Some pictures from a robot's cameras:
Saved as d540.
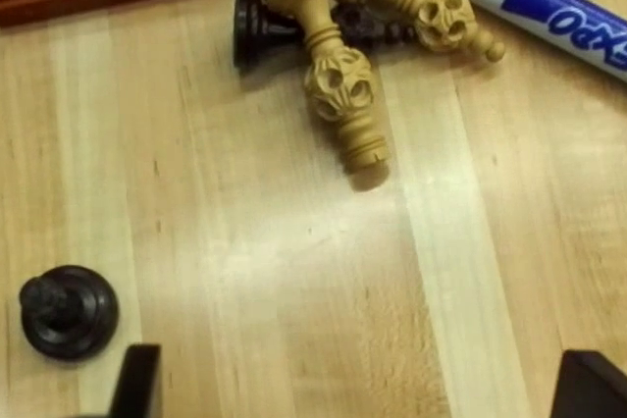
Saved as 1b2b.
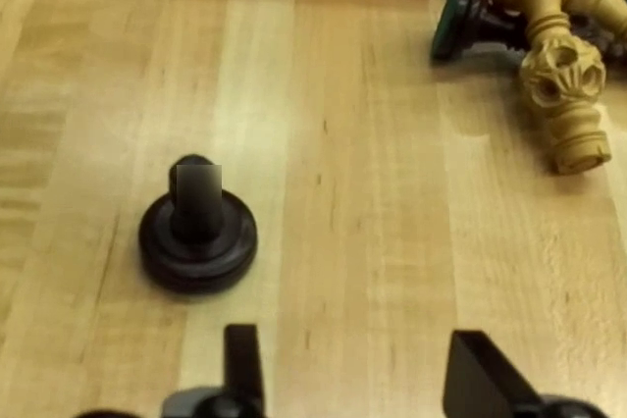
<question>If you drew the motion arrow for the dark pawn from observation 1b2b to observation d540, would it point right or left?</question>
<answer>left</answer>
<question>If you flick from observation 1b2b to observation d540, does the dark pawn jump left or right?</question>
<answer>left</answer>
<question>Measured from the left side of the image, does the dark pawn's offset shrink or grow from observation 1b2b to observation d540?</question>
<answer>shrink</answer>
